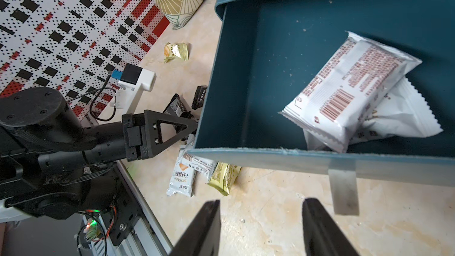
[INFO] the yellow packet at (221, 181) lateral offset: left: 6.1 centimetres
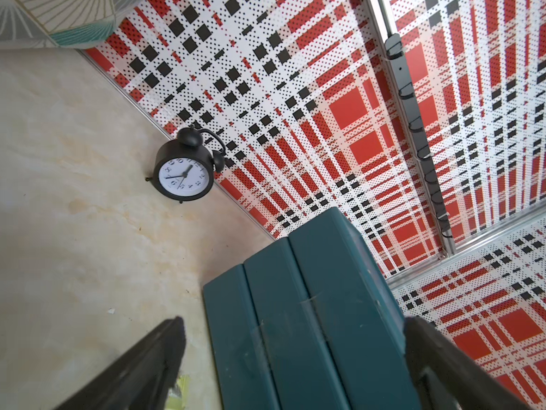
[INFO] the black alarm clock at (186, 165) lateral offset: left: 15.9 centimetres
